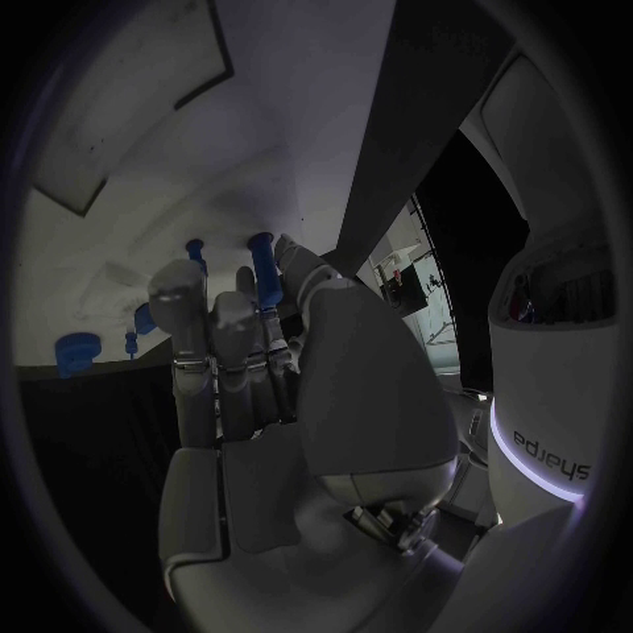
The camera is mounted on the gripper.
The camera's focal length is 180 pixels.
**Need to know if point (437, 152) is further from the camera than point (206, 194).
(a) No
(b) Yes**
b

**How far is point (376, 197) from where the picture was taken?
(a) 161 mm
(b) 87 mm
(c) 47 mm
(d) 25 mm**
a

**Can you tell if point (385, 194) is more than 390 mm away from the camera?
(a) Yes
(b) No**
b

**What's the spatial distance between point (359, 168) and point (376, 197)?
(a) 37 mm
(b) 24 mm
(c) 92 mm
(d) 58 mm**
d

